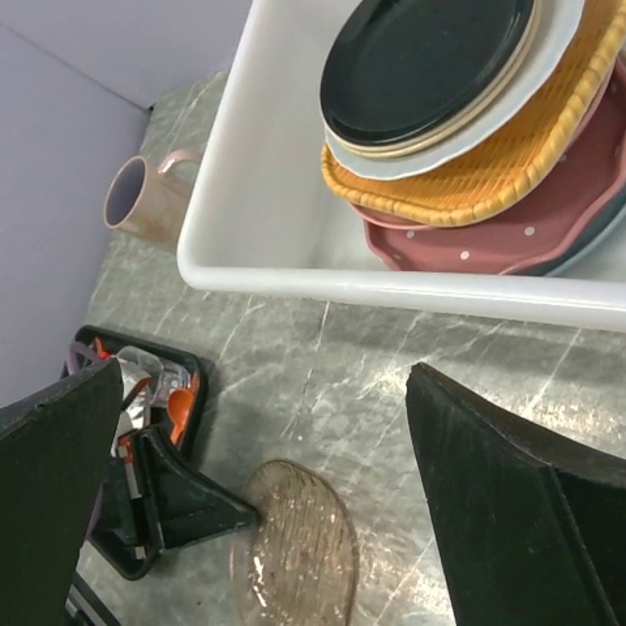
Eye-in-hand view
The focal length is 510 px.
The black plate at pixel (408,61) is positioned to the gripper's right.
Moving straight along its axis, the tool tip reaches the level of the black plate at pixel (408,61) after 263 millimeters.
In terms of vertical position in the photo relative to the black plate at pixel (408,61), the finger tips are further down.
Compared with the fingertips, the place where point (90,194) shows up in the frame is higher.
